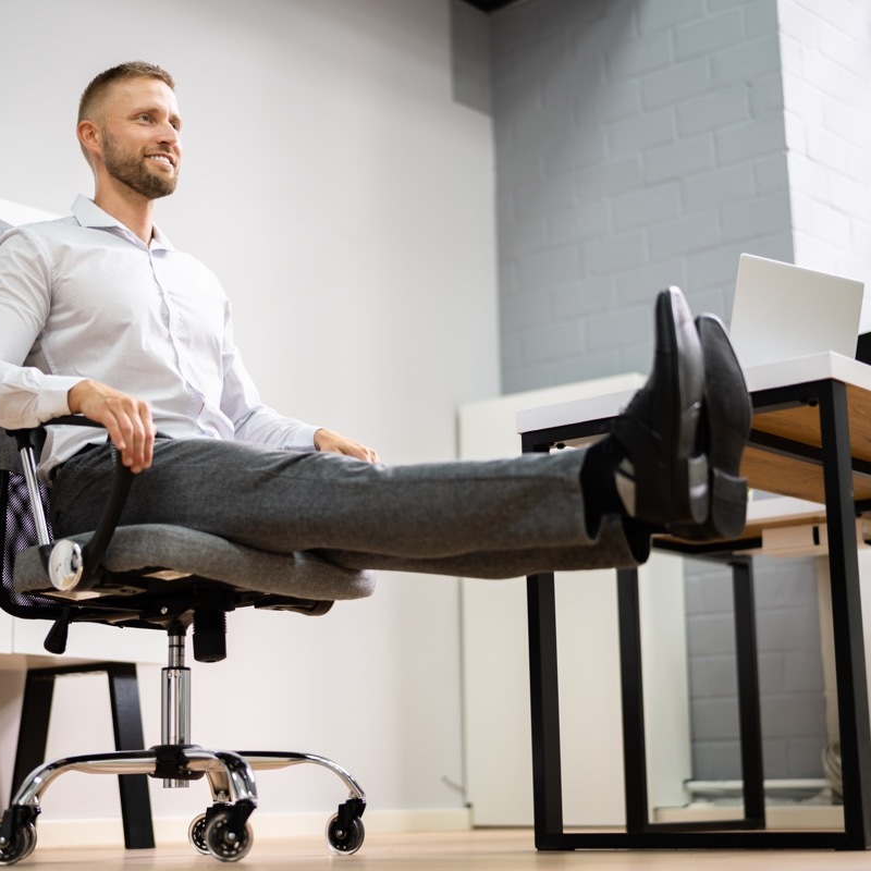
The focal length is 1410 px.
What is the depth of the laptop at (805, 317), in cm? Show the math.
Opposite edges: (731, 311), (861, 311)
Actual span ≈ 22.4 cm
Span in the image = 861 - 731 = 130 px
Depth = focal length × actual span / span in the image = 1410 × 22.4 / 130 = 243.0 cm
